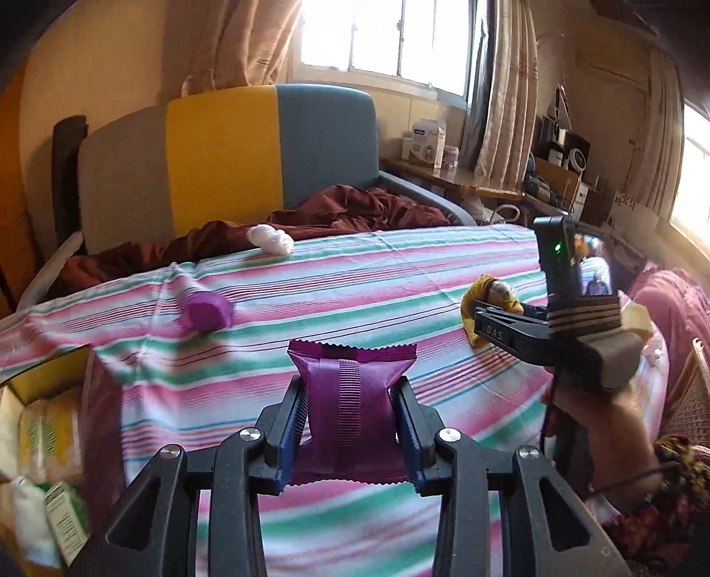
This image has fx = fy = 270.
Operator: hey which is further back, the surface at (251, 344) or the surface at (425, 175)
Robot: the surface at (425, 175)
Operator: How far off is the surface at (292, 499) from whoever took this picture?
Robot: 5.3 inches
Operator: Along the viewing direction, how far away is the surface at (246, 443)?
Robot: 2.9 inches
